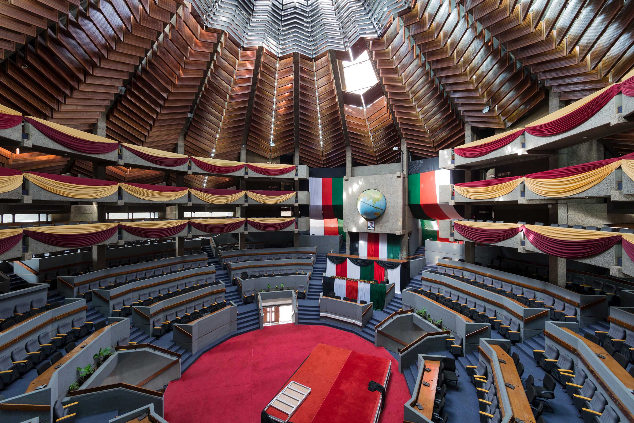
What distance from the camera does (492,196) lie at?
48.3ft

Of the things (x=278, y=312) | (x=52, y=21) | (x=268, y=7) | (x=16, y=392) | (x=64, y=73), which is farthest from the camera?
(x=278, y=312)

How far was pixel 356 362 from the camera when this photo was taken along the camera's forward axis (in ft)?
39.9

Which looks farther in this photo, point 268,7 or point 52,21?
point 268,7

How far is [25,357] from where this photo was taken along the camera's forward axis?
384 inches

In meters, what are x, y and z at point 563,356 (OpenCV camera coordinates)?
(8.22, 4.84, 9.30)

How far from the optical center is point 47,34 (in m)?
10.9

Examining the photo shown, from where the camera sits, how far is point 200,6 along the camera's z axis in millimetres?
14070

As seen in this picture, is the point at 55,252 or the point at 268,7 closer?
the point at 268,7

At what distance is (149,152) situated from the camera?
712 inches

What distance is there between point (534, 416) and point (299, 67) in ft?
67.3

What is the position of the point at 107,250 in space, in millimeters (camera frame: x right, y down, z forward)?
(-15557, 2908, 20703)

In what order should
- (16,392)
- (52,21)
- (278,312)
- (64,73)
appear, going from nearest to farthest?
(16,392) → (52,21) → (64,73) → (278,312)

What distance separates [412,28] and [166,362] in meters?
19.8

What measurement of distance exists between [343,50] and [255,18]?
218 inches

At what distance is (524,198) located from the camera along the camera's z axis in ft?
43.3

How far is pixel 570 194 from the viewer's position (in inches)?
419

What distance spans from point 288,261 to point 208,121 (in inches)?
493

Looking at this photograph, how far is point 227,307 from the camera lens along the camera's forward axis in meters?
15.9

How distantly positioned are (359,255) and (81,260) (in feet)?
65.2

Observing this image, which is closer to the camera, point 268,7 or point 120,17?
point 120,17

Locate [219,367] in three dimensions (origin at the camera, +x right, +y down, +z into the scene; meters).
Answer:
(-4.50, 7.19, 12.84)

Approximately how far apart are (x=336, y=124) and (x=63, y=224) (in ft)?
63.4
